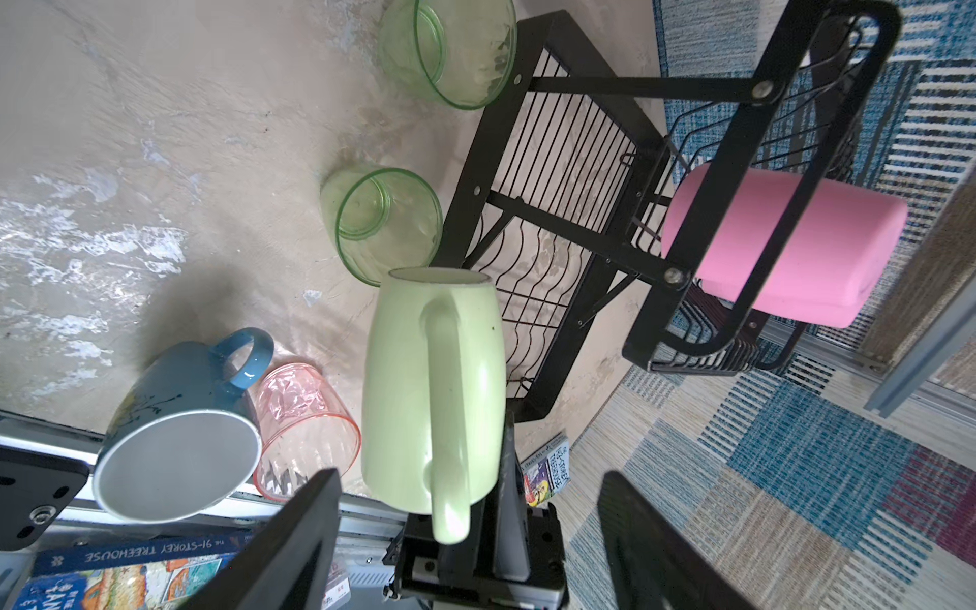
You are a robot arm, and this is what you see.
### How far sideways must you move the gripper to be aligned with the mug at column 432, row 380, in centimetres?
left 1.6 centimeters

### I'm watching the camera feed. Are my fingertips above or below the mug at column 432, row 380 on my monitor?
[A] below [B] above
[A] below

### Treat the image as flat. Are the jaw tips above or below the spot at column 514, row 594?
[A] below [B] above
[B] above

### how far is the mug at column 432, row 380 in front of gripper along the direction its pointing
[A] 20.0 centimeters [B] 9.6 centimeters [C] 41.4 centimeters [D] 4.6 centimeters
[D] 4.6 centimeters

